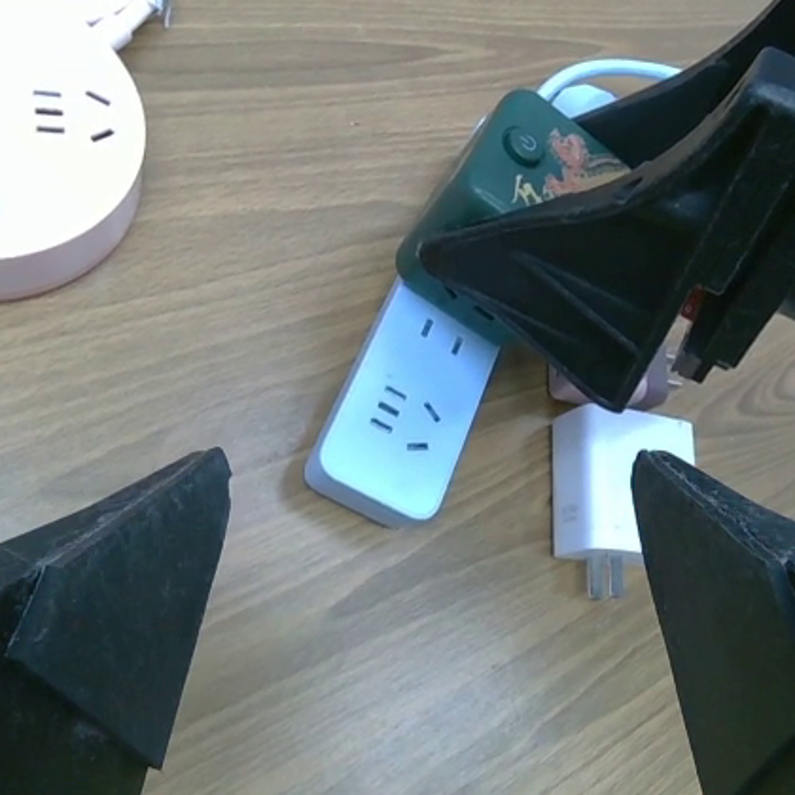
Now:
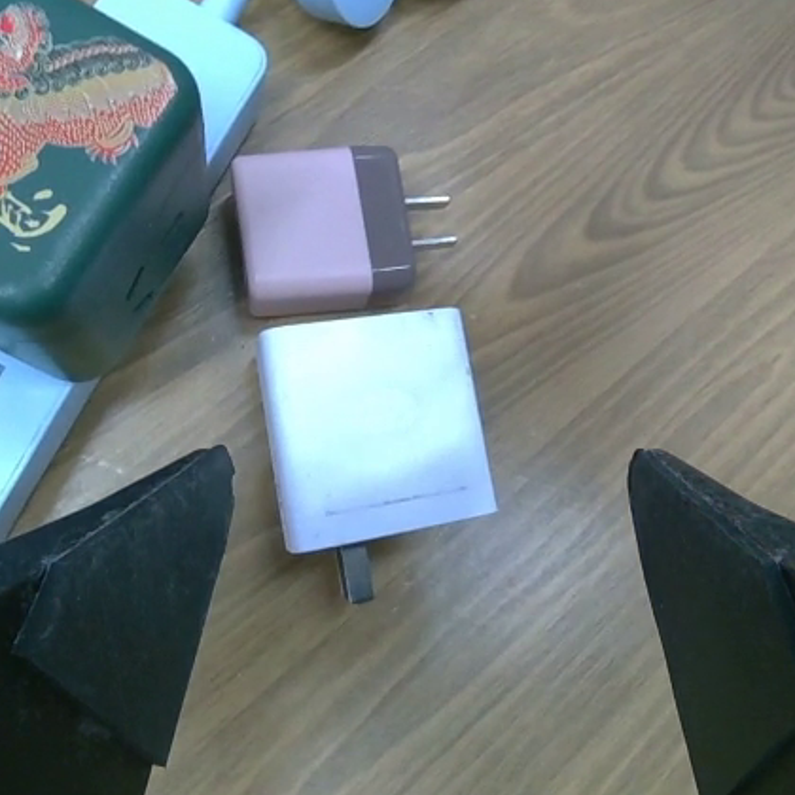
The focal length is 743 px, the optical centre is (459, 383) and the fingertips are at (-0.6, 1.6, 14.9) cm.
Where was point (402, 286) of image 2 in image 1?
[655, 401]
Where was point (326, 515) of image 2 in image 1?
[614, 528]
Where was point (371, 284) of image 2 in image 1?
[644, 394]
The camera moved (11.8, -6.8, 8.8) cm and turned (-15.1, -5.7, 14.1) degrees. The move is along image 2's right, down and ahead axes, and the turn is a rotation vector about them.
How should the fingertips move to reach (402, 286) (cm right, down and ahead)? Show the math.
Same point in image 1: (655, 401)
Lens distortion: small
With the camera's turn undone = (655, 401) rotated by (15.1, 5.7, -14.1) degrees = (719, 139)
Disparity in x = 719 - 402 = 317 px
Pixels from centre = 719 - 459 = 260 px
Depth = (focal length × move right - pixels from centre × move ahead) / disparity = (743 × 11.8 - 260 × 8.8) / 317 = (8767.4 - 2288) / 317 = 6479.4 / 317 = 20.4 cm
Right of the camera = (x - centre x) × depth / focal length = (402 - 459) × 20.4 / 743 = -1.6 cm
Down from the camera = (y - centre y) × depth / focal length = (286 - 383) × 20.4 / 743 = -2.7 cm
Offset = (right, down, depth) - fingertips = (-1.6, -2.7, 20.4) - (-0.6, 1.6, 14.9) = (-1.0, -4.3, 5.5) cm
Between the fingers? no
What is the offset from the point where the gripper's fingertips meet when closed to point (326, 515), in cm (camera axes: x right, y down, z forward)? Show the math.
Same point in image 1: (614, 528)
Lens distortion: small
With the camera's turn undone = (614, 528) rotated by (15.1, 5.7, -14.1) degrees = (698, 281)
Disparity in x = 698 - 326 = 372 px
Pixels from centre = 698 - 459 = 239 px
Depth = (focal length × move right - pixels from centre × move ahead) / disparity = (743 × 11.8 - 239 × 8.8) / 372 = (8767.4 - 2103.2) / 372 = 6664.2 / 372 = 17.9 cm
Right of the camera = (x - centre x) × depth / focal length = (326 - 459) × 17.9 / 743 = -3.2 cm
Down from the camera = (y - centre y) × depth / focal length = (515 - 383) × 17.9 / 743 = 3.2 cm
Offset = (right, down, depth) - fingertips = (-3.2, 3.2, 17.9) - (-0.6, 1.6, 14.9) = (-2.6, 1.6, 3.0) cm
Between the fingers? no
